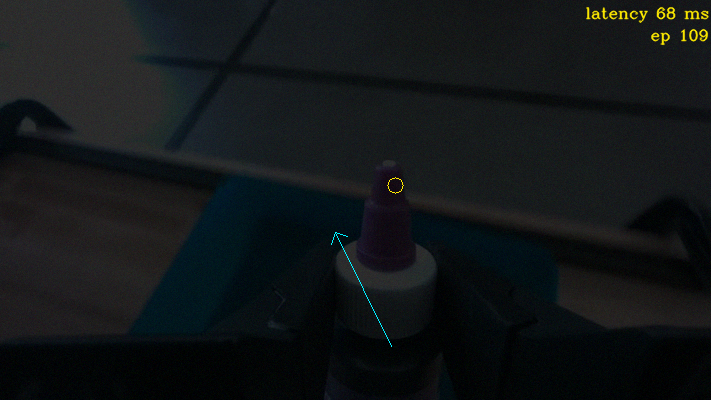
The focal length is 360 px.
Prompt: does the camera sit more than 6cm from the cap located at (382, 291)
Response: yes

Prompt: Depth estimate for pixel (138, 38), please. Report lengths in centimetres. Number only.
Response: 212.0

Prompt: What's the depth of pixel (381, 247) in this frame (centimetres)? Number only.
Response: 8.6

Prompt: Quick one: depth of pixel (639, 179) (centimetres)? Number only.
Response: 123.5

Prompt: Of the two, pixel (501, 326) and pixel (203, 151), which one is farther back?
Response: pixel (203, 151)

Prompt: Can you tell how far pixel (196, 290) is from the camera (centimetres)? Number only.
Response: 29.0

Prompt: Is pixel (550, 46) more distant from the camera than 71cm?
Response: yes

